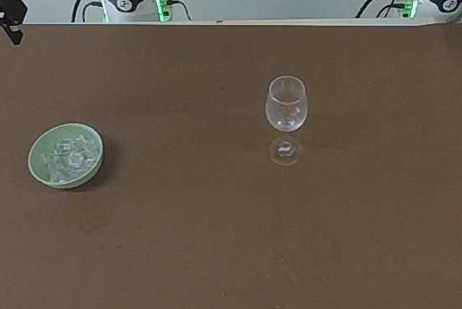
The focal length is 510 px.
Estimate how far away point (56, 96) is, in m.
1.108
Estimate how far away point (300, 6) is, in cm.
202.1
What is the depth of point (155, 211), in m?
0.955
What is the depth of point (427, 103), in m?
1.113
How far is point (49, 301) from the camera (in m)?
0.856
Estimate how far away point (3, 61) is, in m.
1.166
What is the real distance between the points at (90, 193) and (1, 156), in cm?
21.2
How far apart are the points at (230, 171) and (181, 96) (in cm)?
22.2
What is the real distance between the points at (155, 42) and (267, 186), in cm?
47.0
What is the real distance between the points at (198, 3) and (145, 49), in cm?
83.6
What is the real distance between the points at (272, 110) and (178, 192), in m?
0.246
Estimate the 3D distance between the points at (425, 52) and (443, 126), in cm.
21.6
